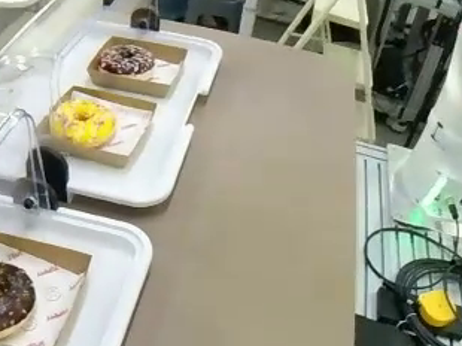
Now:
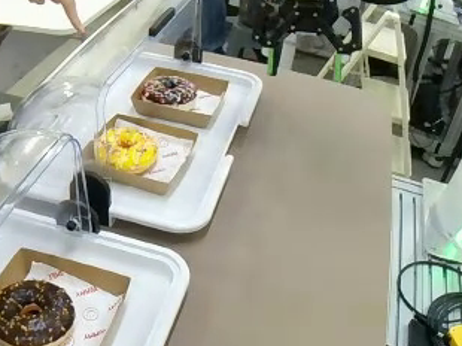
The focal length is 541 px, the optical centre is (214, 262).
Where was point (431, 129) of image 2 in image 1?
[394, 93]
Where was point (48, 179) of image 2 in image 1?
[2, 156]
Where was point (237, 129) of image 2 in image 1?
[197, 98]
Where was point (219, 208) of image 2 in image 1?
[181, 179]
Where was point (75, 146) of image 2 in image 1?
[28, 122]
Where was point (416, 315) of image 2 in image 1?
[384, 282]
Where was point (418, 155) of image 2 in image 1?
[381, 121]
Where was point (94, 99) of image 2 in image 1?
[49, 71]
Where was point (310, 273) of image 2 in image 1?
[276, 243]
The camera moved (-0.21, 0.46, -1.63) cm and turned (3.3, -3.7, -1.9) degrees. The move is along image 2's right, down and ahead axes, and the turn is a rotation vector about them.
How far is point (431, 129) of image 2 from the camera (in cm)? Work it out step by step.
Match in image 1: (394, 93)
Lens distortion: too large to triangulate
Estimated depth ≈ 251.1 cm
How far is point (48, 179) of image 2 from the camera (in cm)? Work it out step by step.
Match in image 1: (2, 156)
Lens distortion: too large to triangulate
Estimated depth ≈ 72.0 cm
